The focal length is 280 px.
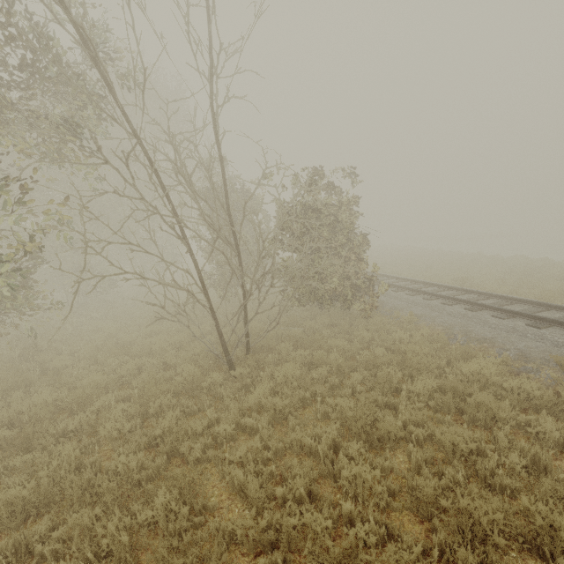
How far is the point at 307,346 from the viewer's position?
9023mm

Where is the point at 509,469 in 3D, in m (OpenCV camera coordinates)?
(3.31, 2.72, 4.10)

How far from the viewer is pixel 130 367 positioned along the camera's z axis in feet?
25.4

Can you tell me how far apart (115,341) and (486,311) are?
13.4 meters

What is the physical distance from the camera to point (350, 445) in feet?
15.5

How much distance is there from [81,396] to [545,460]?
8.80m

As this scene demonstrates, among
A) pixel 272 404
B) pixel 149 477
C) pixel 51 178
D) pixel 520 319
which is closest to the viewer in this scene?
pixel 149 477

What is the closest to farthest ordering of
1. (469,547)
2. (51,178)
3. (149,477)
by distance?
(469,547) → (149,477) → (51,178)

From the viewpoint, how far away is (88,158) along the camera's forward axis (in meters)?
7.30

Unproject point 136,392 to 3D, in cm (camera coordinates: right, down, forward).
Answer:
(-347, 263, 671)

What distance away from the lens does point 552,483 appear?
379 cm

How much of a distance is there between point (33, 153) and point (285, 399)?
713 cm

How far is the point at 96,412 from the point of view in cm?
633

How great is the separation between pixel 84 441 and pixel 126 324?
29.8 feet

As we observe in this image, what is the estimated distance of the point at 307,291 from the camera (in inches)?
388

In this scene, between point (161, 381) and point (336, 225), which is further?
point (336, 225)

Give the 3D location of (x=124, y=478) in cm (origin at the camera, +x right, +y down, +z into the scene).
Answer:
(-244, 304, 438)

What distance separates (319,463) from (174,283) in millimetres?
5230

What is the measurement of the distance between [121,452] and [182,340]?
207 inches

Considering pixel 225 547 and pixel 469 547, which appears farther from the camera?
pixel 225 547

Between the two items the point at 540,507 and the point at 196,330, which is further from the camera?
the point at 196,330
